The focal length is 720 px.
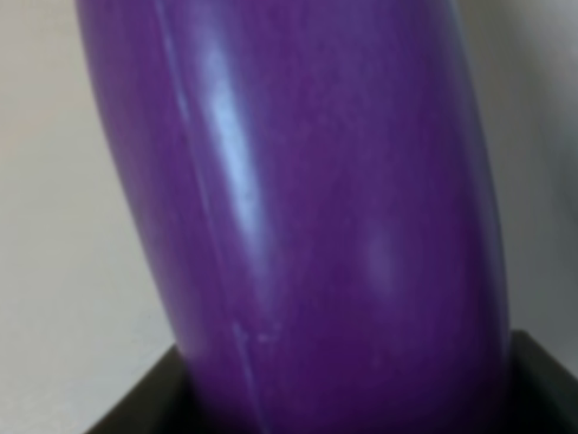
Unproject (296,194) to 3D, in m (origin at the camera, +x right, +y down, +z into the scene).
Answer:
(0.001, -0.002, 0.079)

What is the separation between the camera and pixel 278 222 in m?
0.079

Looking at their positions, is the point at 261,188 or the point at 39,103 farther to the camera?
the point at 39,103

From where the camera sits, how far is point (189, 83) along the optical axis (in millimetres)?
78

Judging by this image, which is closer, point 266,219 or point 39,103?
point 266,219

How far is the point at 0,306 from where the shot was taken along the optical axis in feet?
0.580

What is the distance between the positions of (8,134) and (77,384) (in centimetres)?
6.3

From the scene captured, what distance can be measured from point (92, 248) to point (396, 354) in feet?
0.372

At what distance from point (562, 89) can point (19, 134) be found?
0.139 m

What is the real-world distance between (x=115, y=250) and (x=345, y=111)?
0.115m

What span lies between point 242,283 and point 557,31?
0.471 ft

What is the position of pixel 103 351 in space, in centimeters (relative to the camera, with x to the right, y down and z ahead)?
(-4.5, 3.2, 17.8)

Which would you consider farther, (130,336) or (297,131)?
(130,336)

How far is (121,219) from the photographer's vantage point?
0.180 meters

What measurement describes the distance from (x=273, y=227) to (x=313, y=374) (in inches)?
0.70

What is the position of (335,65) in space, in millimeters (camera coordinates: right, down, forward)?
(5, -16, 76)

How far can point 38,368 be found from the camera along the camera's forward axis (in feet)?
0.579

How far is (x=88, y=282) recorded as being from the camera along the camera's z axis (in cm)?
17.9

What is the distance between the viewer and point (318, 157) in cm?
7.8

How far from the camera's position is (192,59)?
0.077m

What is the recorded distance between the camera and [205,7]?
0.076 metres
